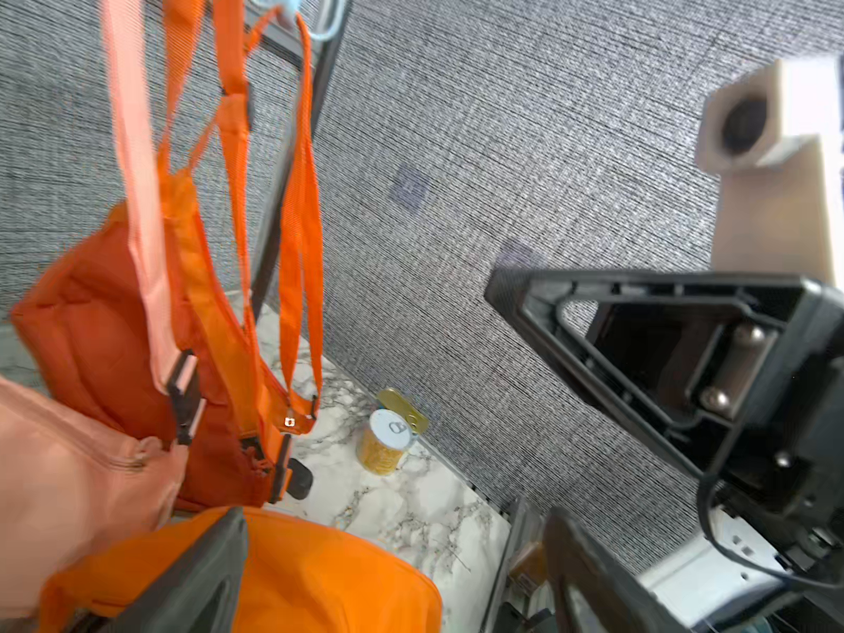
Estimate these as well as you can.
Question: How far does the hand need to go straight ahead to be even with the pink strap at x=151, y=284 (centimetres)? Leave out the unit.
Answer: 13.0

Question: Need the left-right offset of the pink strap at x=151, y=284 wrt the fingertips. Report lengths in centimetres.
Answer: 13.8 to the left

